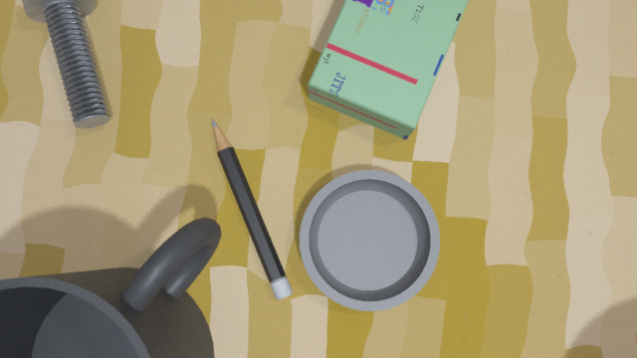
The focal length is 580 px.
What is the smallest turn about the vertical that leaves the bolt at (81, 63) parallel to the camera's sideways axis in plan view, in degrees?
Roughly 73 deg.
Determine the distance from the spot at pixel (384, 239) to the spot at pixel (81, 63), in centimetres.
Roughly 15.7 centimetres.
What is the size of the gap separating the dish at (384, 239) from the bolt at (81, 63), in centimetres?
Roughly 9.8 centimetres.
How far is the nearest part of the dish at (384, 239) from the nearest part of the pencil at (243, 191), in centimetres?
Roughly 1.1 centimetres.
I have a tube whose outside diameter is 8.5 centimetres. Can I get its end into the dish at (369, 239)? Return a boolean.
False
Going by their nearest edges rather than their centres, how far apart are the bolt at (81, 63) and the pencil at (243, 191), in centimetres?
Roughly 4.5 centimetres.
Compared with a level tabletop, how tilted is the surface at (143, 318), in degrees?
Roughly 90 deg.
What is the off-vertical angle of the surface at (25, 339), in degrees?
Roughly 0 deg.
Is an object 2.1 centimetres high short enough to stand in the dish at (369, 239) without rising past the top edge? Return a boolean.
False
